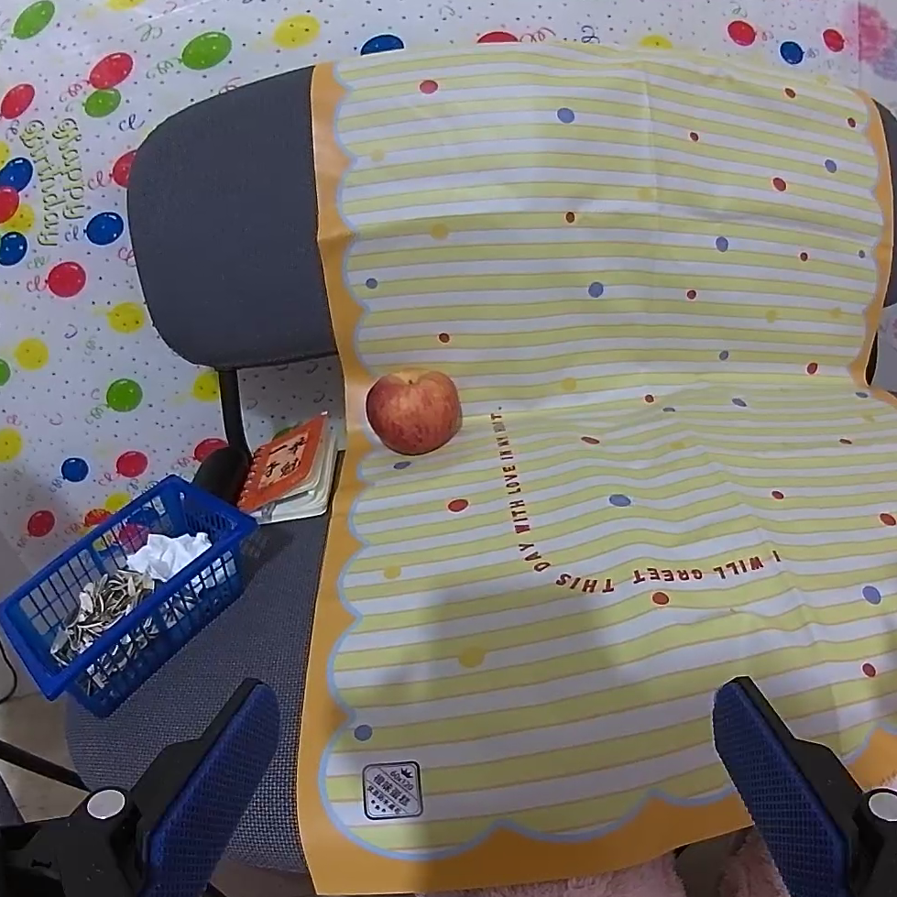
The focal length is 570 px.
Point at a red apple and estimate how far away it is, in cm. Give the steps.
Location: (413, 411)
Endpoints: (368, 422), (460, 402)
Span in pixels = sqrt((460 - 368)**2 + (422 - 402)**2) = 94 px
Physical span ~ 7.8 cm
Distance = focal length * physical span / span in pixels = 570 * 7.8 / 94 = 47.3 cm
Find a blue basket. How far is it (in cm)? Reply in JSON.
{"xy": [121, 595], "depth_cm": 31.3}
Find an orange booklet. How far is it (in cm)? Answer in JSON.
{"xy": [292, 471], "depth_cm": 43.0}
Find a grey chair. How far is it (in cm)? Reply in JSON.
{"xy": [213, 237], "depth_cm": 40.3}
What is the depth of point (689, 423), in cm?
46.7
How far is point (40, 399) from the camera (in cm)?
52.2
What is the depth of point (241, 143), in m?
0.37
